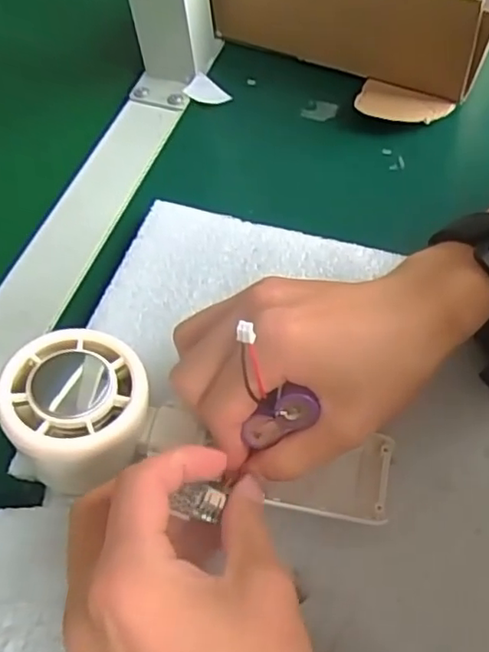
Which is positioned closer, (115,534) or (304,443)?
(115,534)

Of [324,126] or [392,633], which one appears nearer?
[392,633]

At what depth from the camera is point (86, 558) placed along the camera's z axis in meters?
0.206

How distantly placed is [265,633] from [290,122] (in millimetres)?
348

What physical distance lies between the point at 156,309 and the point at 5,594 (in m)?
0.151

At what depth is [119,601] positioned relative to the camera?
0.177 m

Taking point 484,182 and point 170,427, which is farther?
point 484,182

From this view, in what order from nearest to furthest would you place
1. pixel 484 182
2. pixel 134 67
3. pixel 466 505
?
pixel 466 505, pixel 484 182, pixel 134 67

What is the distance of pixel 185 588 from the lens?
18.3 centimetres

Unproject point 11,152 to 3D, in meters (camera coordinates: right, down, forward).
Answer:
(-0.186, -0.140, 0.535)

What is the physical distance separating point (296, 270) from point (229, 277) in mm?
38

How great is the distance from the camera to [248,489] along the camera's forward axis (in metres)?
0.241

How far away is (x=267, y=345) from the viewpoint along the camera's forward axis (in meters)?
0.225

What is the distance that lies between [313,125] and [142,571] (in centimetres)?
33.7

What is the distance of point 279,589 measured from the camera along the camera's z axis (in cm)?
19.4

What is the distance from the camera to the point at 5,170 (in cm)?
53.8

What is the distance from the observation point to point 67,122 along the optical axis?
0.501 metres

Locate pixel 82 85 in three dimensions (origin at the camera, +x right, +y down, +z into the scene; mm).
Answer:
(-119, -181, 493)

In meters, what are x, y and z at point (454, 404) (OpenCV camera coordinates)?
(0.107, 0.040, 0.289)

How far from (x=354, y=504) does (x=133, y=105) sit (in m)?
0.324

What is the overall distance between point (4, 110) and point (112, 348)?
362mm

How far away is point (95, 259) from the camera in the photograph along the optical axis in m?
0.364

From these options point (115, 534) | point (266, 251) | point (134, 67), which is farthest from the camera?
point (134, 67)
